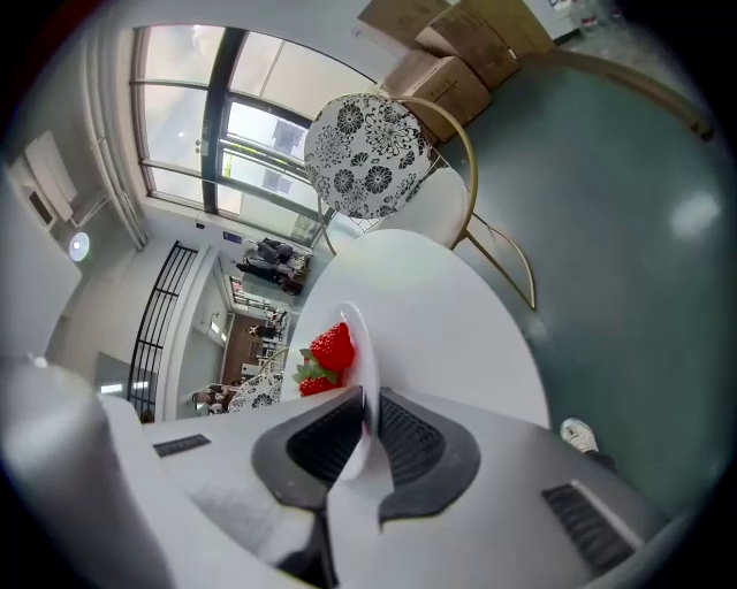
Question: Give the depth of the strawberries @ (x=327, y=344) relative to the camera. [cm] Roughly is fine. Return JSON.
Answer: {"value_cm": 14}

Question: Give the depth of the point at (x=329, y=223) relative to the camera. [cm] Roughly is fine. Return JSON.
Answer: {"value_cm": 318}

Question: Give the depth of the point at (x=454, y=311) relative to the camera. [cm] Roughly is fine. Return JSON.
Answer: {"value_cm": 9}

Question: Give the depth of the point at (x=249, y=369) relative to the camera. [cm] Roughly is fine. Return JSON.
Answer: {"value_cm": 453}

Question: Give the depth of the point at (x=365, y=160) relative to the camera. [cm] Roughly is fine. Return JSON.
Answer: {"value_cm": 46}

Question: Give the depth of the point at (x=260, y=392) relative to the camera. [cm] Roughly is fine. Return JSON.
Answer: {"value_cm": 64}

